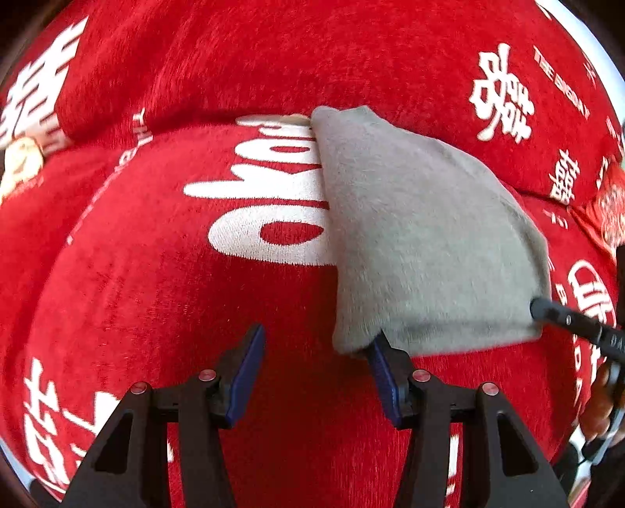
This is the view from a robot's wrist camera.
camera depth of point (367, 235): 0.130 m
excess range of point (303, 83) relative to point (517, 266): 0.086 m
depth of point (291, 453): 0.097 m
closest to lens, point (370, 279) or point (332, 179): Point (370, 279)
est. distance point (303, 83) to point (291, 453): 0.347 m
depth at point (324, 145): 0.205 m
